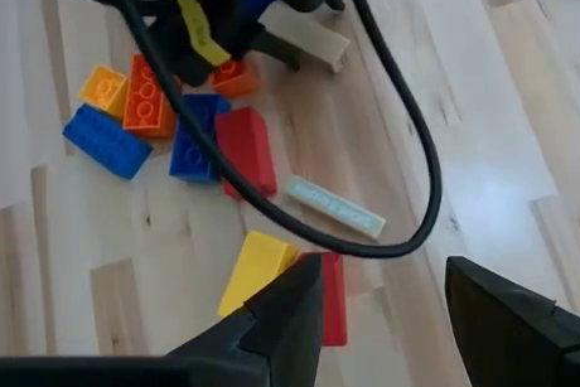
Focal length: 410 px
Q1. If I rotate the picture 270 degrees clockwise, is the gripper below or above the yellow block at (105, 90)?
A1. above

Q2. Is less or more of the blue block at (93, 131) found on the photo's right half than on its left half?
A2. less

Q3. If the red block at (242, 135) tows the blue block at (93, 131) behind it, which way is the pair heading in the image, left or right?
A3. right

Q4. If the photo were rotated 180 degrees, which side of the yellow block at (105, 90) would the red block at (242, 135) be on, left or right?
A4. left

